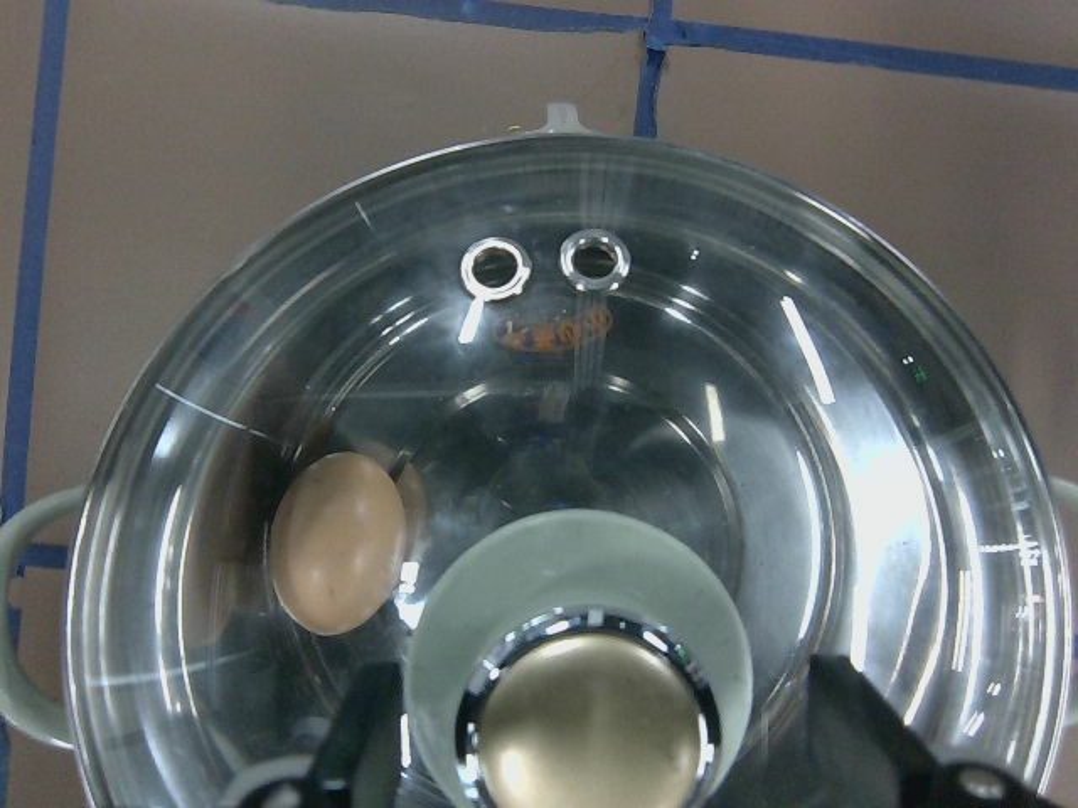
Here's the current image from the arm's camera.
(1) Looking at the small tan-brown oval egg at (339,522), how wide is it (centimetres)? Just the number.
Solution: 4.1
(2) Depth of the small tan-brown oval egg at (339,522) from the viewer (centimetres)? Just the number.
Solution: 24.7
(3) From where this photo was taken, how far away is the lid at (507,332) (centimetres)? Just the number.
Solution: 25.7
